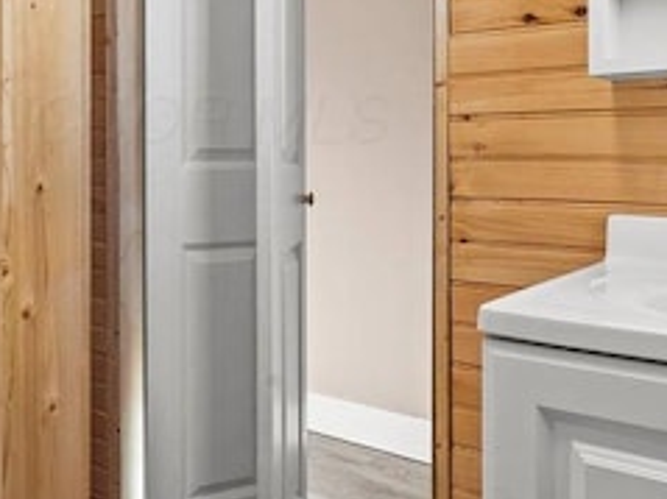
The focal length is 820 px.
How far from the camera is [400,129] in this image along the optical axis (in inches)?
115

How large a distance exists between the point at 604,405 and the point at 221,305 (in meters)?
1.37

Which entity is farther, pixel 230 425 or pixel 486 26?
pixel 230 425

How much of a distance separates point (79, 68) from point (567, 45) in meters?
0.77

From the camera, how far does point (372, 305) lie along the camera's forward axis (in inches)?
121

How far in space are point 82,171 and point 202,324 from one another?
0.82m

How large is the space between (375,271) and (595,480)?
7.27 feet

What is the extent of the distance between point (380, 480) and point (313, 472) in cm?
21

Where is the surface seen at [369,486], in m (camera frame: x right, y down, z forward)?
(0.09, 0.71, 2.74)

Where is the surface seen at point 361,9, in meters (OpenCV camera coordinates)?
(0.10, -0.87, 2.92)

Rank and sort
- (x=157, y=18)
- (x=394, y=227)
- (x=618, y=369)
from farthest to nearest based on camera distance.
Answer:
1. (x=394, y=227)
2. (x=157, y=18)
3. (x=618, y=369)

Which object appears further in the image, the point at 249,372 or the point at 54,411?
the point at 249,372

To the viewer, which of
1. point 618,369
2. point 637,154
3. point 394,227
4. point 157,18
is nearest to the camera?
point 618,369

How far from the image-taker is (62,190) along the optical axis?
128 cm

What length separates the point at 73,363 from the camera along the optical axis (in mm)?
1335

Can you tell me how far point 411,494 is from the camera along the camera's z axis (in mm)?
2688

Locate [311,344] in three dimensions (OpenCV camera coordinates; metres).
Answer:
(-0.10, 0.34, 3.24)

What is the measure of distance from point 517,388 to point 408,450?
2.19 m

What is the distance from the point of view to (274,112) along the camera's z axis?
1.77m

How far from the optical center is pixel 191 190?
2.00m

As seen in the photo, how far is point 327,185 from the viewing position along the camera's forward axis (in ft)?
10.2

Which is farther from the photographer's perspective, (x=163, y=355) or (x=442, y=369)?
(x=163, y=355)

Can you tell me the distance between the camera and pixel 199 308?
6.73ft
